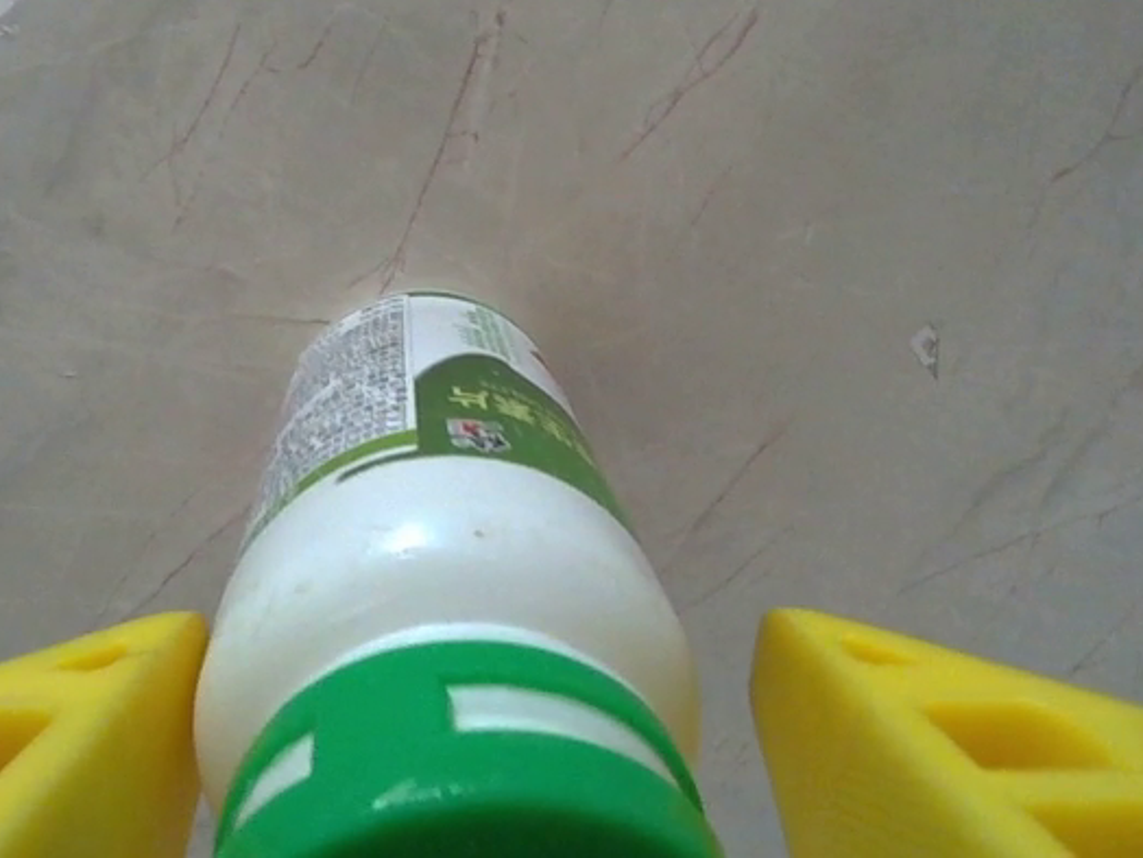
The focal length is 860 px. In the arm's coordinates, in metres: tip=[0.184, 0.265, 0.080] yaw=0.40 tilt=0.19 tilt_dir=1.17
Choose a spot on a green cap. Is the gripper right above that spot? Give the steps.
Green cap: pixel (454, 771)
Going straight down, the gripper lands at: (424, 409)
Offset right in the picture ≈ -0.006 m (as if seen from straight overhead; perspective puts the point's pixel right of the landing spot)
Offset up in the picture ≈ 0.019 m (as if seen from straight overhead; perspective puts the point's pixel below the landing spot)
Picture right, in the arm's axes = (cos(yaw), sin(yaw)) = (cos(0.40), sin(0.40)) = (0.921, 0.389)
Picture up, in the arm's axes = (-sin(yaw), cos(yaw)) = (-0.389, 0.921)
Move = offset right × picture right + offset up × picture up = -0.006 × (0.921, 0.389) + 0.019 × (-0.389, 0.921) = (-0.013, 0.015) m
Target = tip + move = (0.184, 0.265) + (-0.013, 0.015) = (0.171, 0.280) m
Length of the move = √((-0.013)² + 0.015²) = 0.01985 m
Lined up (within 0.02 m)? 0.01985 < 0.02, so yes
